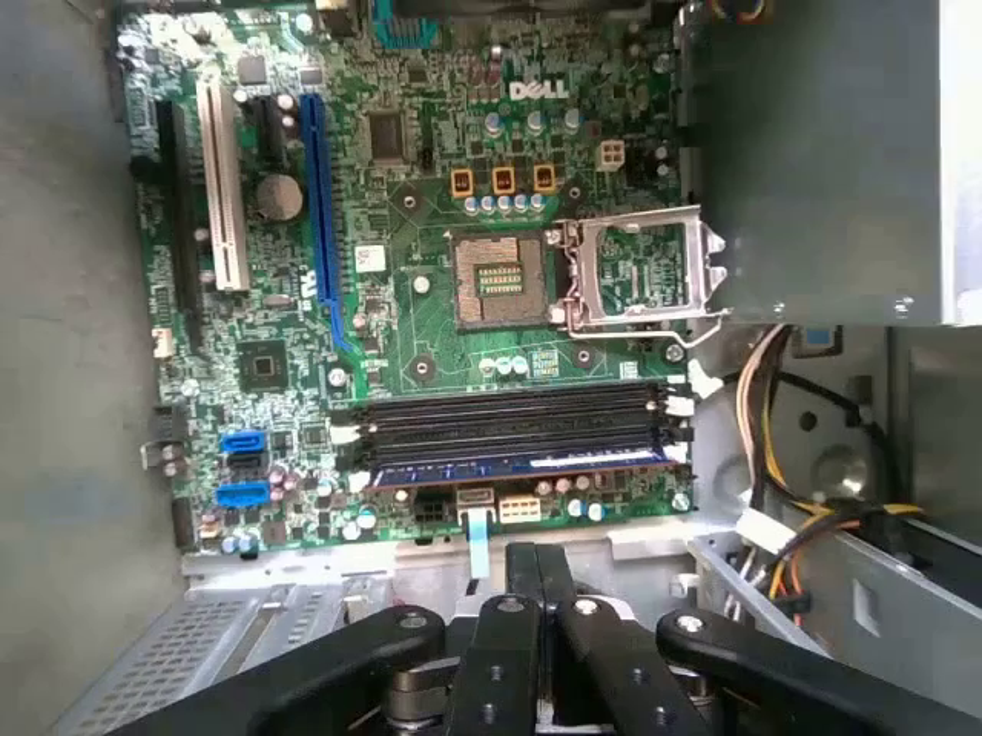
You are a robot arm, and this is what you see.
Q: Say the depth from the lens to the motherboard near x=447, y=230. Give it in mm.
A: Its depth is about 272mm.
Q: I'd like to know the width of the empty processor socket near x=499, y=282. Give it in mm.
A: Roughly 39mm.
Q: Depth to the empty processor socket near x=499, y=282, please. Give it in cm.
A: Depth: 27.5cm.
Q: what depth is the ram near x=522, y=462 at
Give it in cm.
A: Around 26.9cm.
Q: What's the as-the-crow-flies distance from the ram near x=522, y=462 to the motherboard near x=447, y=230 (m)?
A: That's roughly 0.109m.
